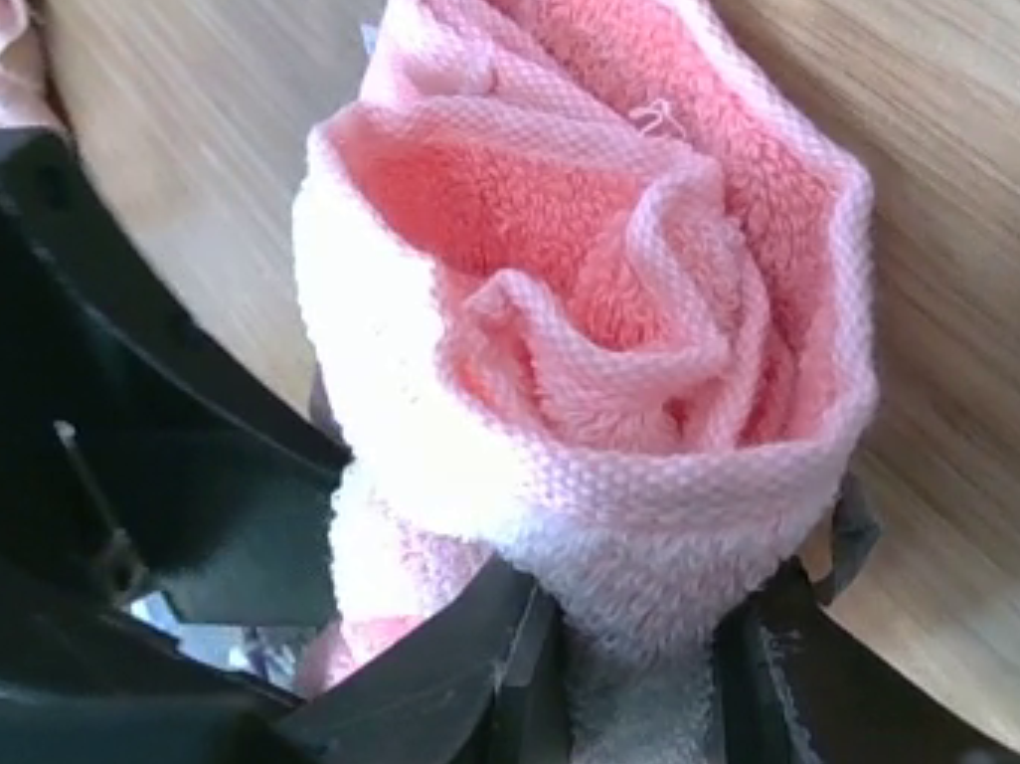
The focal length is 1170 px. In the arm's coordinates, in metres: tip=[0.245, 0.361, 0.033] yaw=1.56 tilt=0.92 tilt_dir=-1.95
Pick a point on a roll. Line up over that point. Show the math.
Roll: pixel (603, 326)
Spot straight below the gripper: (760, 480)
Offset right in the image ≈ 0.003 m
Offset up in the image ≈ 0.035 m
Image right, in the arm's axes = (cos(yaw), sin(yaw)) = (cos(1.56), sin(1.56)) = (0.011, 1.000)
Image up, in the arm's axes = (-sin(yaw), cos(yaw)) = (-1.000, 0.011)
Move = offset right × image right + offset up × image up = 0.003 × (0.011, 1.000) + 0.035 × (-1.000, 0.011) = (-0.035, 0.003) m
Goal = tip + move = (0.245, 0.361) + (-0.035, 0.003) = (0.210, 0.364) m
Length of the move = √((-0.035)² + 0.003²) = 0.035 m
Lined up before the move (within 0.02 m)? 0.035 ≥ 0.02, so no
